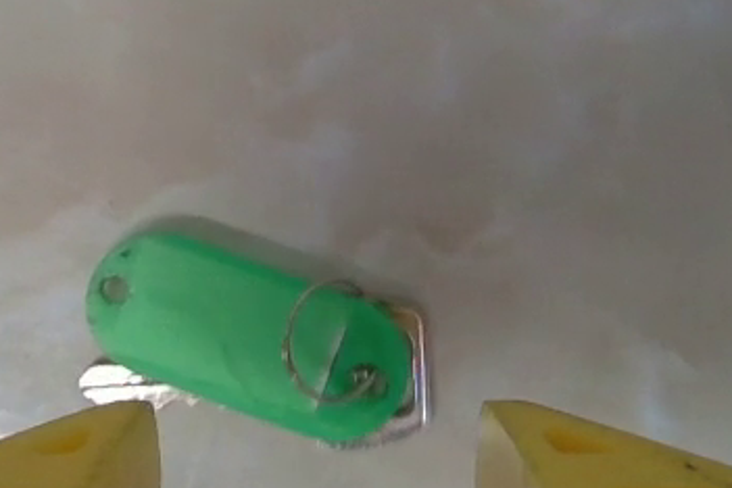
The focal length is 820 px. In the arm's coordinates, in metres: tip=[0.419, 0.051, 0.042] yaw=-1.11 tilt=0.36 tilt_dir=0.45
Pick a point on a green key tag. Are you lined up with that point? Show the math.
Green key tag: at (245, 324)
Where the gripper would land: (317, 359)
Error right in the picture ≈ -0.010 m
Error up in the picture ≈ 0.005 m
Picture right, in the arm's axes = (cos(yaw), sin(yaw)) = (cos(-1.11), sin(-1.11)) = (0.445, -0.896)
Picture up, in the arm's axes = (-sin(yaw), cos(yaw)) = (0.896, 0.445)
Move = error right × picture right + error up × picture up = -0.010 × (0.445, -0.896) + 0.005 × (0.896, 0.445) = (0.000, 0.011) m
New position = tip + move = (0.419, 0.051) + (0.000, 0.011) = (0.419, 0.062) m
Distance to move = √(0.000² + 0.011²) = 0.011 m
Lined up (within 0.02 m)? 0.011 < 0.02, so yes
